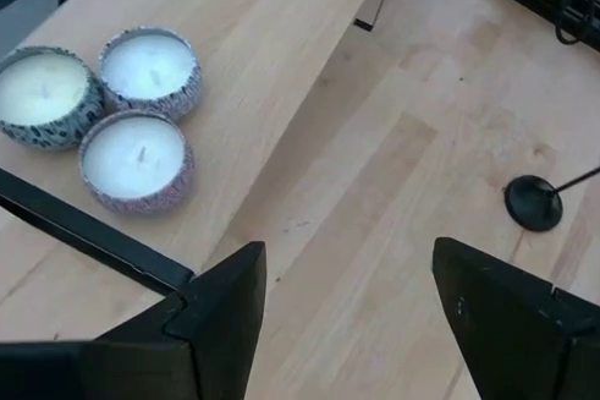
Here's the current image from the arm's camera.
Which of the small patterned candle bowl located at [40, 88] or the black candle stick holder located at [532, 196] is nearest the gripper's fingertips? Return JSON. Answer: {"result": "small patterned candle bowl"}
